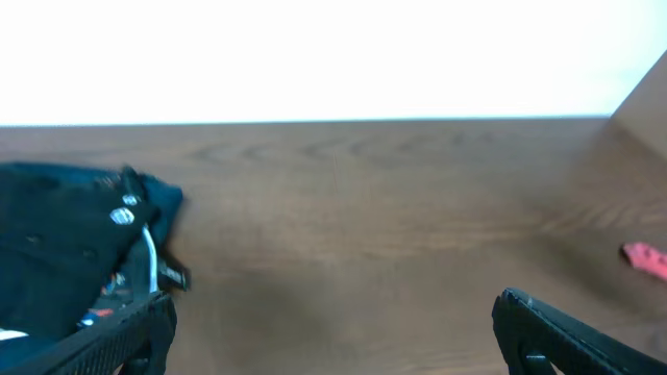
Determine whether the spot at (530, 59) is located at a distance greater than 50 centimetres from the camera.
yep
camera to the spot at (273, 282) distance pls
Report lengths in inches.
17.8 inches
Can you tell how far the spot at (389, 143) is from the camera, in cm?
70.0 centimetres
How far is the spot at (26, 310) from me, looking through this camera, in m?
0.292 metres
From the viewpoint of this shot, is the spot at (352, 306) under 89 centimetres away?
yep
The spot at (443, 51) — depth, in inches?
26.2 inches
